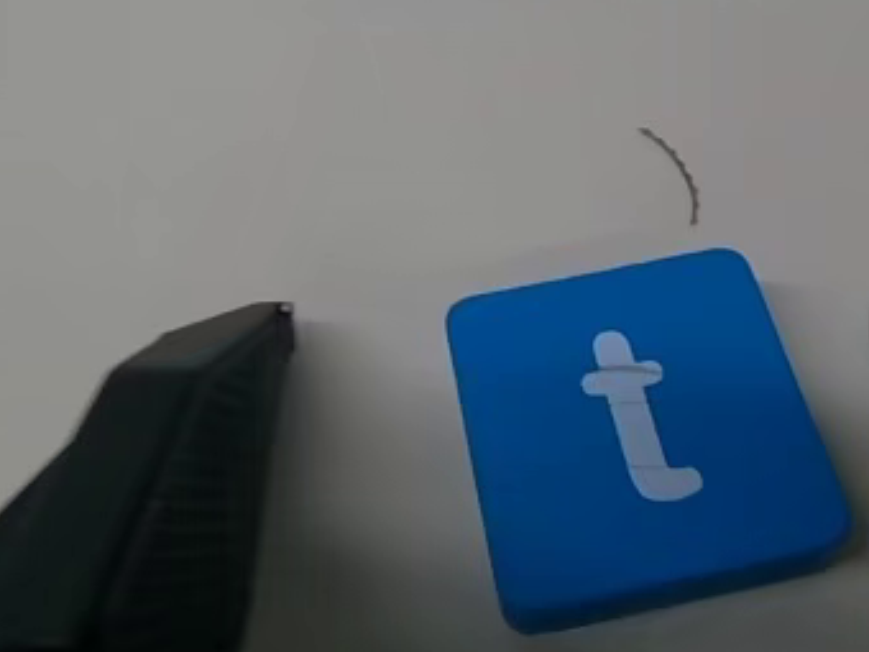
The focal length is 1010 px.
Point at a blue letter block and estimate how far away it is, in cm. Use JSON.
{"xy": [645, 435], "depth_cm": 9.9}
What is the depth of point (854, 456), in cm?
10.9
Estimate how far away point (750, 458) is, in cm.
9.7
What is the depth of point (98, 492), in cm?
6.4
